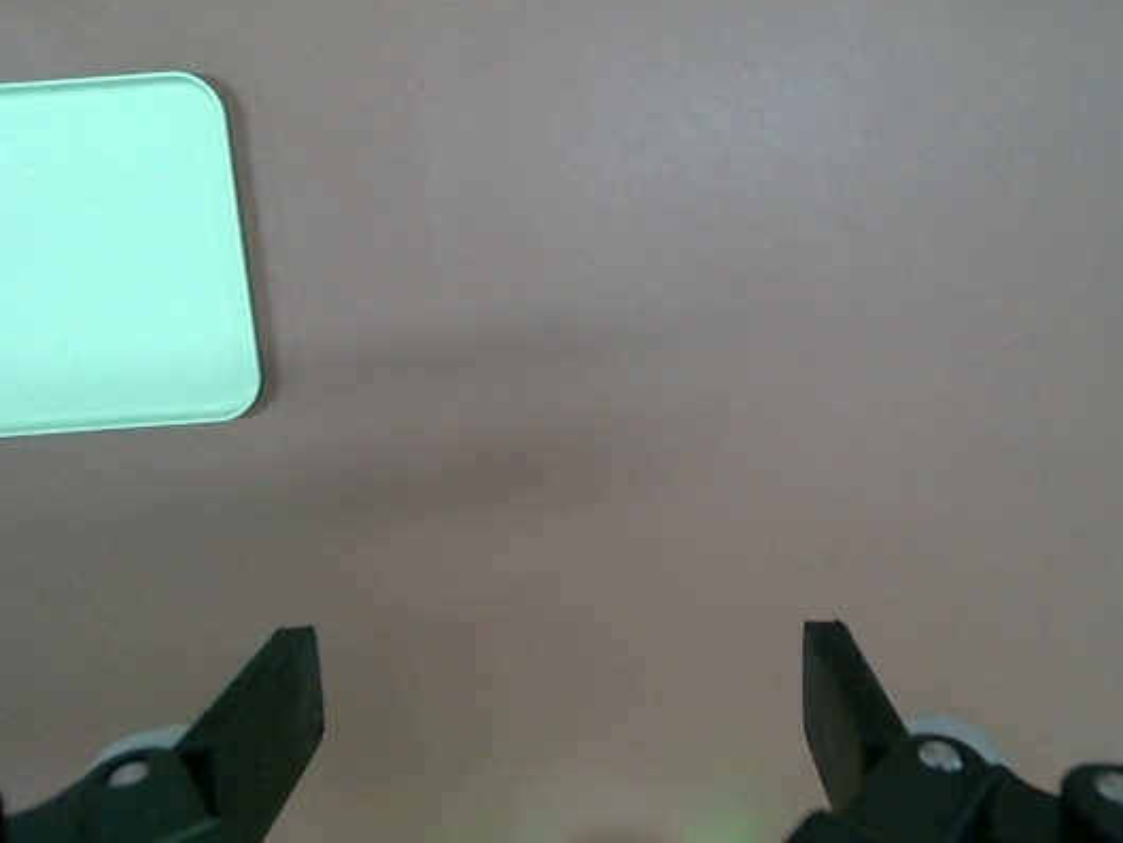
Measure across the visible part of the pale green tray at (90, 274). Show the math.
Real size ≈ 26.5 cm
Edges: (72, 81), (97, 427)
Apparent size = √((97 − 72)² + (427 − 81)²) = 347 px
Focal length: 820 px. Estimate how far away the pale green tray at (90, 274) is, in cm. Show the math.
Depth = focal length × real size / apparent size = 820 × 26.5 / 347 = 62.6 cm
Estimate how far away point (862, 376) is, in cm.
65.1
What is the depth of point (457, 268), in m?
0.64
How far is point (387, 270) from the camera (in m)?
0.64
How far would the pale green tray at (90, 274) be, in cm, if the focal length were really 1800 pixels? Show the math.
Depth = focal length × real size / apparent size = 1800 × 26.5 / 347 = 137.5 cm
